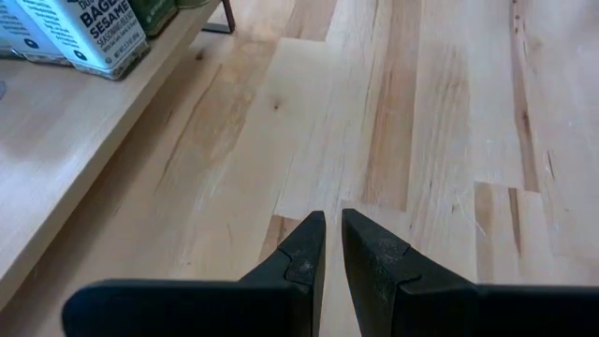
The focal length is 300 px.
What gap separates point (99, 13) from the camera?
181 mm

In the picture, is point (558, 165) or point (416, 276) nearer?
point (416, 276)

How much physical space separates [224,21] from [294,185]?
8.15 inches

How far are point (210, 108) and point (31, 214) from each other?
0.455 ft

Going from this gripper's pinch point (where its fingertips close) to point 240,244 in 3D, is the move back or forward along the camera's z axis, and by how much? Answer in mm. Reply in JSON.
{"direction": "forward", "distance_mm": 86}

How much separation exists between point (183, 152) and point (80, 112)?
70 mm

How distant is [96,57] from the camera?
193mm

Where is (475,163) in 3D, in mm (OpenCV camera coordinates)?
(126, -6, 217)

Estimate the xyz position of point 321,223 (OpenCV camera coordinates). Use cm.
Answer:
(0.6, 1.6, 9.2)

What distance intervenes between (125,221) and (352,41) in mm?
245

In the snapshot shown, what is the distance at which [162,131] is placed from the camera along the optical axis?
0.802 ft

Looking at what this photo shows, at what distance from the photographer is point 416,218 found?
0.651ft

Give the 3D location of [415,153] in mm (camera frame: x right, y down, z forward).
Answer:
(84, -13, 223)

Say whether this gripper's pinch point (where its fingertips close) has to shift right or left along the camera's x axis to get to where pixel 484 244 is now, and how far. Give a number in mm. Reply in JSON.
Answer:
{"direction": "right", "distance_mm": 104}

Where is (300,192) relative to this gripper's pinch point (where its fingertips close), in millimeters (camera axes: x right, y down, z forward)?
(-10, -4, 102)

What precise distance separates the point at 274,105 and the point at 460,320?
9.08 inches

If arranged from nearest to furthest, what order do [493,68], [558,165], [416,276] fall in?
[416,276] → [558,165] → [493,68]

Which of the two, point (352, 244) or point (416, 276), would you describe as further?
point (352, 244)

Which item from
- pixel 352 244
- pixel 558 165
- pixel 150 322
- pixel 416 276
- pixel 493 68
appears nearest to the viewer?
pixel 150 322

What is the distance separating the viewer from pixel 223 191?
0.215 meters

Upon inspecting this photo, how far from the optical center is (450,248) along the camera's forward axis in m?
0.188

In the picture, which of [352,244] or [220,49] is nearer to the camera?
[352,244]

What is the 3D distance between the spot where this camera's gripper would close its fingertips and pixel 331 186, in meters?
0.104

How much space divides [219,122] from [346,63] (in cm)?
12.5

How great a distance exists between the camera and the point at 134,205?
21.2 centimetres

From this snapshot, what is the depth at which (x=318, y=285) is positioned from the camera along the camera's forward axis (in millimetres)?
67

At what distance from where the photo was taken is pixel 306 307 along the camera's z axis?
4.5cm
